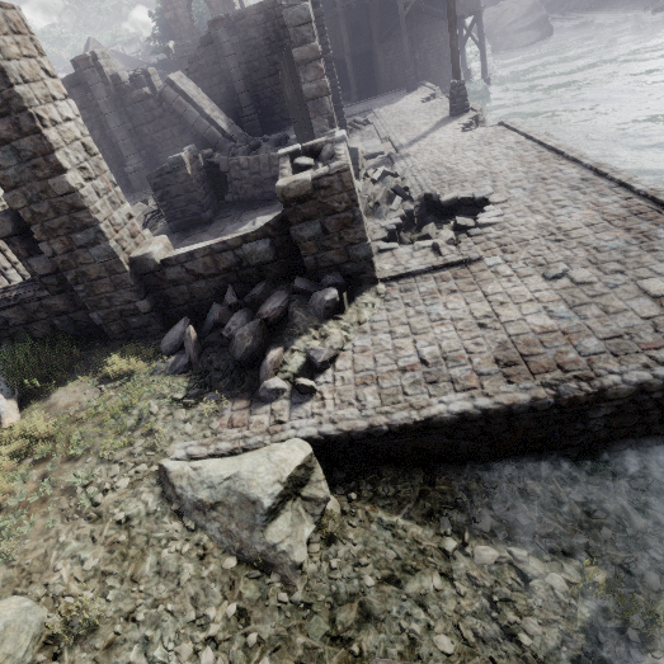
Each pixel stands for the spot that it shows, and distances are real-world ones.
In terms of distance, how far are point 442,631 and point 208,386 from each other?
15.3 feet

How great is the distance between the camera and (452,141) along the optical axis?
14.6m

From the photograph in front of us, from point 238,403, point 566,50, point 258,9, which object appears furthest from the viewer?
point 566,50

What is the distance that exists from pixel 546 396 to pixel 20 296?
1010 centimetres

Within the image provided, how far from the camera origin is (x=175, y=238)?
1214 cm

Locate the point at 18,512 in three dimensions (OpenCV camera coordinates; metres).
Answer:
(-4.12, 2.36, 5.21)

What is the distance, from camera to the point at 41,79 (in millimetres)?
6480

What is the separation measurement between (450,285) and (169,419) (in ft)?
17.6

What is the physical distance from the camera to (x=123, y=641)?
3923 mm

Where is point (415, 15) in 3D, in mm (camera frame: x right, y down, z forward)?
(5799, -22059, 27945)

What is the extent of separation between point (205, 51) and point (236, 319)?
21.6 metres

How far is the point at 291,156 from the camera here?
299 inches

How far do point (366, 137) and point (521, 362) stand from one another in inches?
636

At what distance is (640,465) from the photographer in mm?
5545

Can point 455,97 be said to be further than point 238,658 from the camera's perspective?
Yes

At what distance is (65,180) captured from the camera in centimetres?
669

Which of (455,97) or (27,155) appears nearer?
(27,155)

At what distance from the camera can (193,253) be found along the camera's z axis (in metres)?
7.94

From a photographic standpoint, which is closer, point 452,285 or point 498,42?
point 452,285

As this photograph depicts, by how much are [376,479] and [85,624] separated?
3.50 m

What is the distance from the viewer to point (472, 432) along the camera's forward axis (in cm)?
534

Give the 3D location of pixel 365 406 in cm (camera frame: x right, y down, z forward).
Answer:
(45, 103, 572)

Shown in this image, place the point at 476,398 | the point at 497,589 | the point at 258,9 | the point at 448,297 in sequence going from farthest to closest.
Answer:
the point at 258,9, the point at 448,297, the point at 476,398, the point at 497,589
